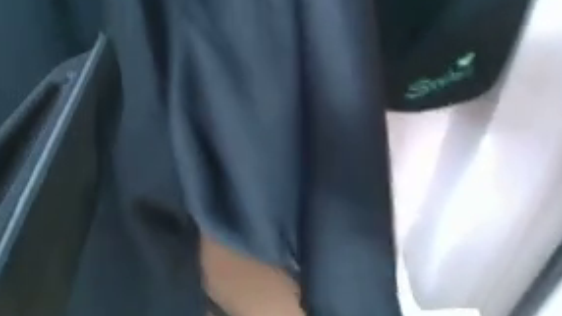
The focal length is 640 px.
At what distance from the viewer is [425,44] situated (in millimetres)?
684

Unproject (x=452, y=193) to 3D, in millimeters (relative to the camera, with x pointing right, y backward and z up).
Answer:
(260, -958, -52)

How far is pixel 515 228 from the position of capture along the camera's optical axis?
99.7cm

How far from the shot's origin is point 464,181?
36.17 inches

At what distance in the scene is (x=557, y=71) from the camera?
2.419 ft

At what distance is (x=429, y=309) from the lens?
1.23 meters

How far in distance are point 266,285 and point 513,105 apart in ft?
2.18

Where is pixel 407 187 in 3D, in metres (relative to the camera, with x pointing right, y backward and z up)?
(0.215, -1.077, -0.048)

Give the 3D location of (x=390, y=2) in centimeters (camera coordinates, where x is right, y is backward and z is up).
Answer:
(11.3, -64.3, 16.2)

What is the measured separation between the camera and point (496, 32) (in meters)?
0.68

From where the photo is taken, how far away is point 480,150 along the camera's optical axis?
0.86 meters

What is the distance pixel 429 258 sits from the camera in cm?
110.6

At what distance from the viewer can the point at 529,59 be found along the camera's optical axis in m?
0.72
